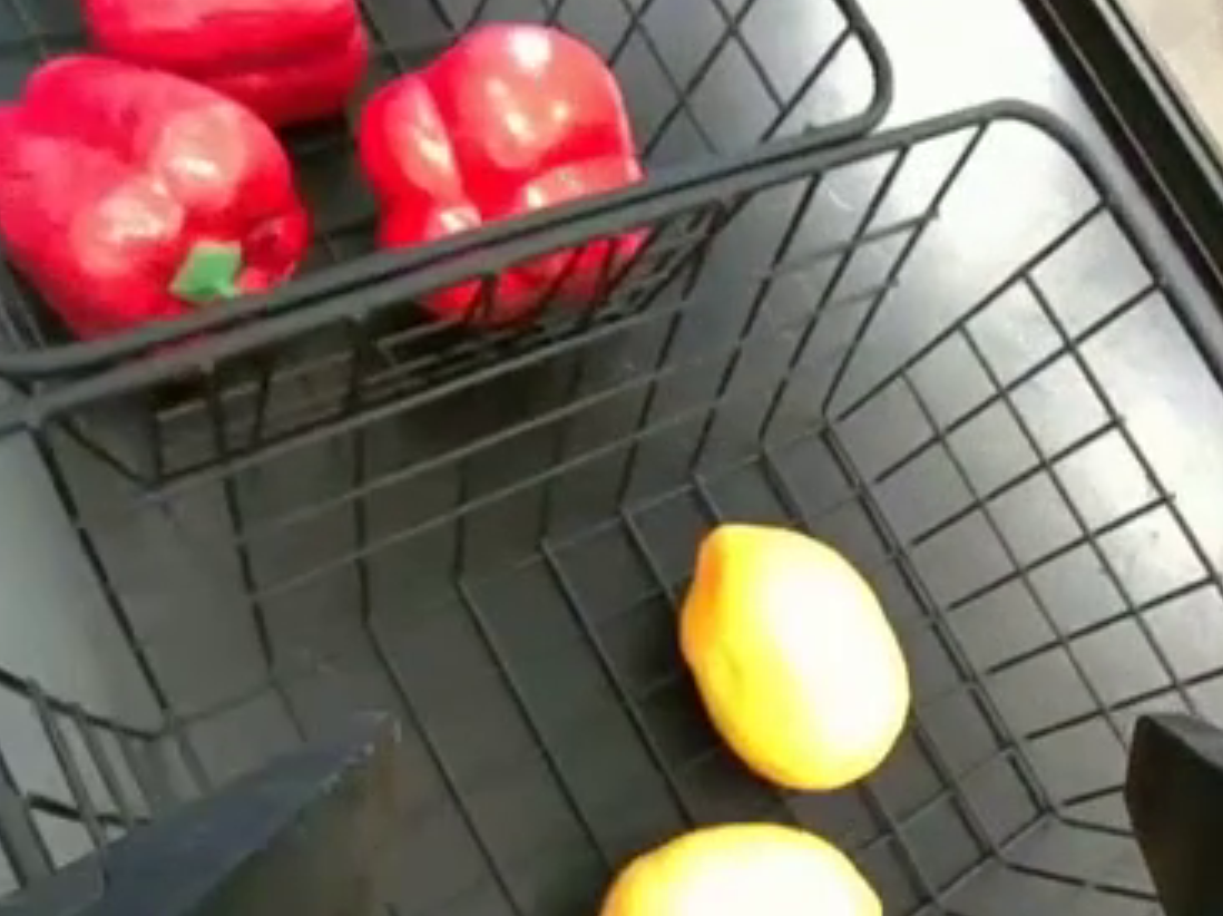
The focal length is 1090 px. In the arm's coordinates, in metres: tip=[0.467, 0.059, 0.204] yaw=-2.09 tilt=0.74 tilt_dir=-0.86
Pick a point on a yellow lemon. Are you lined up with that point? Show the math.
Yellow lemon: pixel (786, 640)
Going straight down, the gripper lands at: (509, 904)
Offset right in the picture ≈ 0.066 m
Offset up in the picture ≈ 0.069 m
Picture right, in the arm's axes = (cos(yaw), sin(yaw)) = (cos(-2.09), sin(-2.09)) = (-0.496, -0.868)
Picture up, in the arm's axes = (-sin(yaw), cos(yaw)) = (0.868, -0.496)
Move = offset right * picture right + offset up * picture up = 0.066 * (-0.496, -0.868) + 0.069 * (0.868, -0.496) = (0.027, -0.092) m
Target = tip + move = (0.467, 0.059) + (0.027, -0.092) = (0.494, -0.033) m
Length of the move = sqrt(0.027^2 + (-0.092)^2) = 0.096 m
Lined up (within 0.02 m)? 0.096 >= 0.02, so no
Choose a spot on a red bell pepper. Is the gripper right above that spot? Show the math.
Red bell pepper: pixel (128, 172)
Going straight down, the gripper lands at: (509, 904)
Offset right in the picture ≈ -0.112 m
Offset up in the picture ≈ 0.163 m
Picture right, in the arm's axes = (cos(yaw), sin(yaw)) = (cos(-2.09), sin(-2.09)) = (-0.496, -0.868)
Picture up, in the arm's axes = (-sin(yaw), cos(yaw)) = (0.868, -0.496)
Move = offset right * picture right + offset up * picture up = -0.112 * (-0.496, -0.868) + 0.163 * (0.868, -0.496) = (0.197, 0.016) m
Target = tip + move = (0.467, 0.059) + (0.197, 0.016) = (0.664, 0.075) m
Length of the move = sqrt(0.197^2 + 0.016^2) = 0.198 m
Lined up (within 0.02 m)? 0.198 >= 0.02, so no
